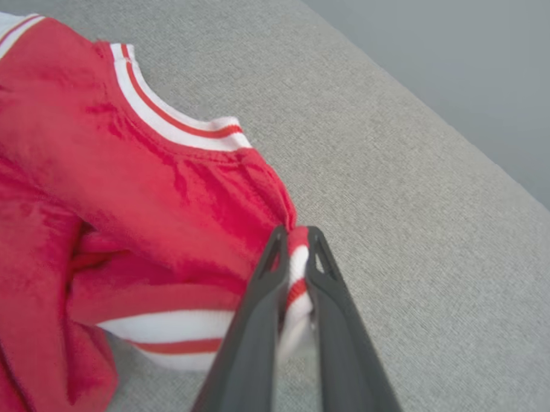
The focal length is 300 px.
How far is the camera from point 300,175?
221 mm

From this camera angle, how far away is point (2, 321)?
131 millimetres

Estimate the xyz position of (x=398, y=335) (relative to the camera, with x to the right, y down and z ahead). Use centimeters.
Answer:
(8.4, 8.8, 19.7)

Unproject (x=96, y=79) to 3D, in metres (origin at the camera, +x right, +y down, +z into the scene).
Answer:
(-0.117, -0.083, 0.194)

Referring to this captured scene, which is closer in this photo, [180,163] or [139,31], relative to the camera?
[180,163]

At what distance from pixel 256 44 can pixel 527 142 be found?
1.390ft

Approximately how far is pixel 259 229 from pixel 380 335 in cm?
11.2

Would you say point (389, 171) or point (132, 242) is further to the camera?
point (389, 171)

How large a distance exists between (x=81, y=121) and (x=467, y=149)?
32.5 cm

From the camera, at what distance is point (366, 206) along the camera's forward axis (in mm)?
226

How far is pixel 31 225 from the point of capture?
0.150 m

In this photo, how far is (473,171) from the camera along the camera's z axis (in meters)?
0.273

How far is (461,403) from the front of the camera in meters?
0.192

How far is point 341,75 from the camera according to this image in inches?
10.73

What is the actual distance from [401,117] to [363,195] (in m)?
0.100

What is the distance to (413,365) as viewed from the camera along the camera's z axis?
0.193 metres

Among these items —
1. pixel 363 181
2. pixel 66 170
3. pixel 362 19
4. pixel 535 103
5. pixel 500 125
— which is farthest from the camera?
pixel 362 19

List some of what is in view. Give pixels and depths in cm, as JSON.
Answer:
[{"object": "garment", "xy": [81, 190], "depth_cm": 15.0}]
